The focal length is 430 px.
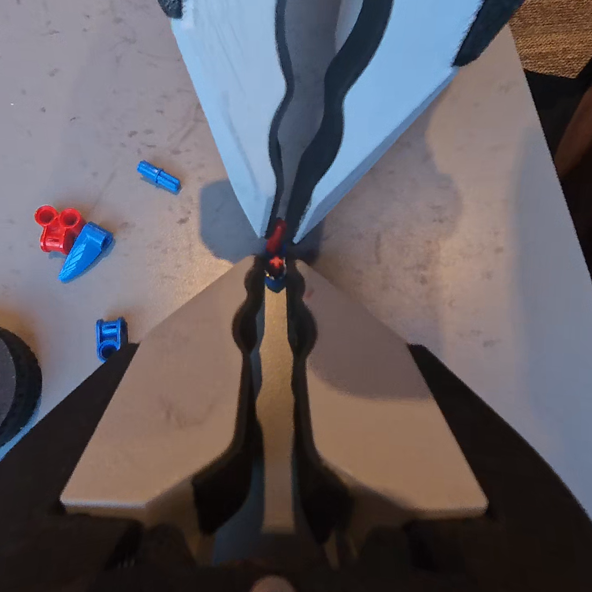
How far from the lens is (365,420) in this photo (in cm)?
7.8

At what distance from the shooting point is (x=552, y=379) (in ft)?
0.502

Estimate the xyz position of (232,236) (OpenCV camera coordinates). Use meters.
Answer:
(-0.024, -0.021, 0.157)

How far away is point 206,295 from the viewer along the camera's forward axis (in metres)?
0.110

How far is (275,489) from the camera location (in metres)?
0.136

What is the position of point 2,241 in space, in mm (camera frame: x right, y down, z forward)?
(-104, -19, 149)

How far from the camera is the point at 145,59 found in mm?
172

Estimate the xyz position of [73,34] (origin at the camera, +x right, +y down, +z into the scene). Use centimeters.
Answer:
(-9.0, -10.6, 17.3)

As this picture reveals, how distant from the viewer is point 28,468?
0.067m

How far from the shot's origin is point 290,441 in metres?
0.140

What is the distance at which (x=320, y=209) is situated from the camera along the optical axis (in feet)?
0.407

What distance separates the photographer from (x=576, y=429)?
0.490ft
